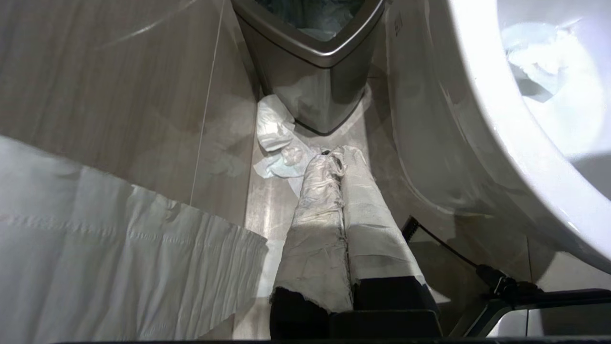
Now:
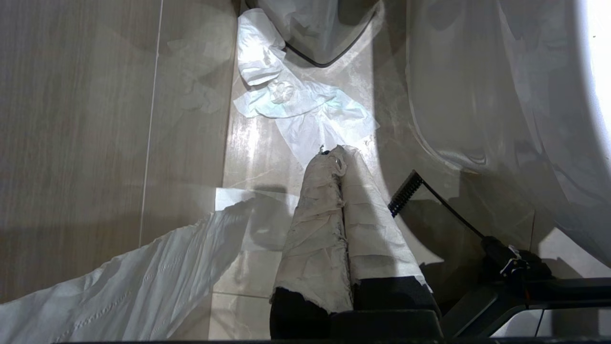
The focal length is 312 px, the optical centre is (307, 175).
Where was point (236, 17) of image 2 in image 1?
[256, 103]
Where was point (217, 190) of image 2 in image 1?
hidden
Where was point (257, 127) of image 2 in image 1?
[272, 186]
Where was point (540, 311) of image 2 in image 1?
[525, 312]
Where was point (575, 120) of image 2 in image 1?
[481, 131]
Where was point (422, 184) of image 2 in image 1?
[419, 227]
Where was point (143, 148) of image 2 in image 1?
[191, 184]
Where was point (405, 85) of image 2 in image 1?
[394, 146]
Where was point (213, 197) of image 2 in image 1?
hidden
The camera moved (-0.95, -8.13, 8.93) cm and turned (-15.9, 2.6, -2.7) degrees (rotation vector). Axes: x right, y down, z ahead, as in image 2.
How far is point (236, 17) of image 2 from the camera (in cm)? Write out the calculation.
In image 1: (256, 103)
Lens distortion: small
Without the rotation = (256, 103) rotated by (15.9, -2.6, 2.7) degrees = (241, -1)
Shift in y = -1 - 17 = -18 px
Pixels from centre = -1 - 175 = -176 px
Depth = (focal length × move down - pixels from centre × move ahead) / shift = (312 × (-8.13) - (-176) × 8.93) / (-18) = (-2536.56 - (-1571.68)) / (-18) = -964.88 / (-18) = 53.6 cm
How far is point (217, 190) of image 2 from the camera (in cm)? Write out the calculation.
In image 1: hidden, so can't triangulate
Estimated depth ≈ 55.2 cm
